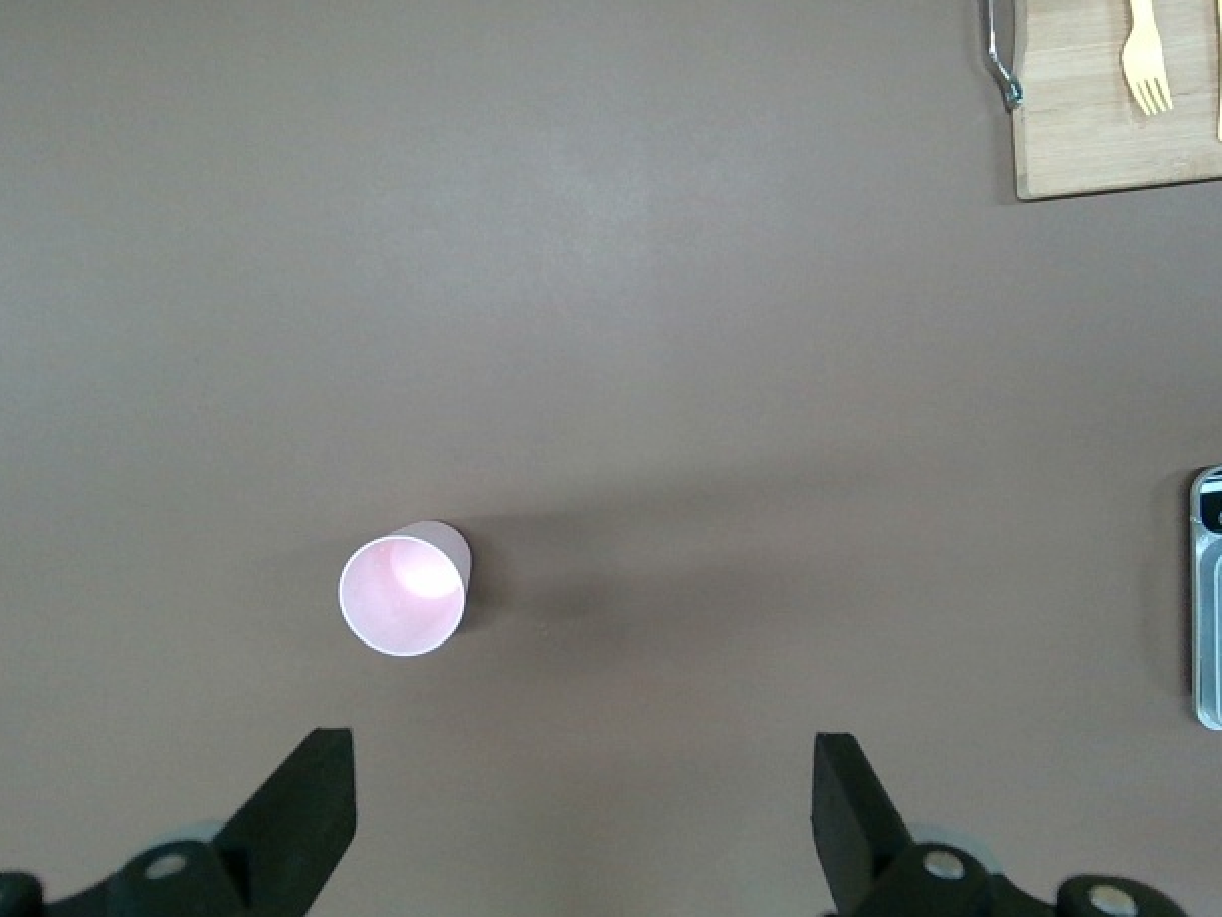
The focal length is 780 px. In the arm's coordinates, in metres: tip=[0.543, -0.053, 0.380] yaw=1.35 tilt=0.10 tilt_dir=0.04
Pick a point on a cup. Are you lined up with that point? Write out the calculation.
Cup: at (404, 582)
Spot straight below the gripper: (608, 444)
Gap right in the image: about -0.144 m
Gap up in the image: about -0.093 m
Image right, in the arm's axes = (cos(yaw), sin(yaw)) = (cos(1.35), sin(1.35)) = (0.219, 0.976)
Image up, in the arm's axes = (-sin(yaw), cos(yaw)) = (-0.976, 0.219)
Move = gap right * image right + gap up * image up = -0.144 * (0.219, 0.976) + (-0.093) * (-0.976, 0.219) = (0.059, -0.161) m
Goal = tip + move = (0.543, -0.053) + (0.059, -0.161) = (0.602, -0.214) m
Distance to move = sqrt(0.059^2 + (-0.161)^2) = 0.171 m
Lined up (within 0.02 m)? 0.171 >= 0.02, so no
